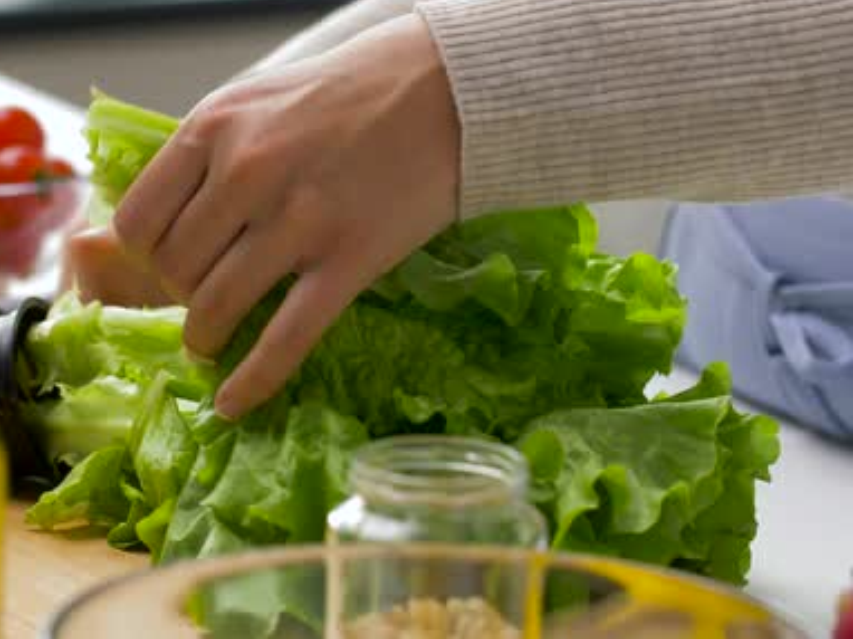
grip width for the glass jar near (432, 517):
6.1cm.
the glass jar near (432, 517) camera range:
98.3cm.
